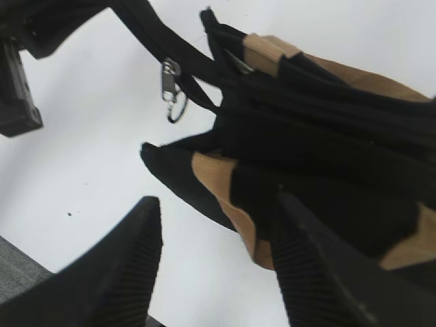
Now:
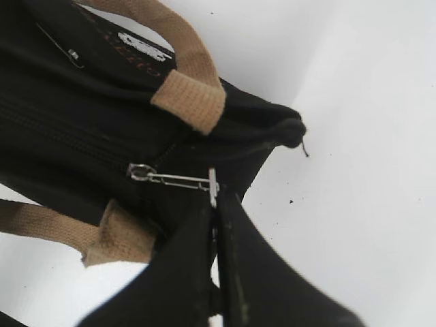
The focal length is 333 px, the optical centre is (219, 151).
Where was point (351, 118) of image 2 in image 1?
out of view
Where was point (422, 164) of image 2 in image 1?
out of view
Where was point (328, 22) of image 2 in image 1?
out of view
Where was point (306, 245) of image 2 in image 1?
out of view
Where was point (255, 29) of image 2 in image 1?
[413, 75]
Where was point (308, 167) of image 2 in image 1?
out of view
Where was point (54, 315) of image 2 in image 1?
out of view
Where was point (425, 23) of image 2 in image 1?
out of view
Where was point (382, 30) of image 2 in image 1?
out of view
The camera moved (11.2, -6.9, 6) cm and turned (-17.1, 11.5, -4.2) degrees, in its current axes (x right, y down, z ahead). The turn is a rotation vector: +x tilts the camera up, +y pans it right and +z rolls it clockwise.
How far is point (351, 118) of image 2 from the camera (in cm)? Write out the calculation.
Same point in image 1: out of view, so can't triangulate
Estimated depth ~ 30.9 cm
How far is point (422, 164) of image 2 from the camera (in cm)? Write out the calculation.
Same point in image 1: out of view, so can't triangulate
Estimated depth ~ 31.6 cm
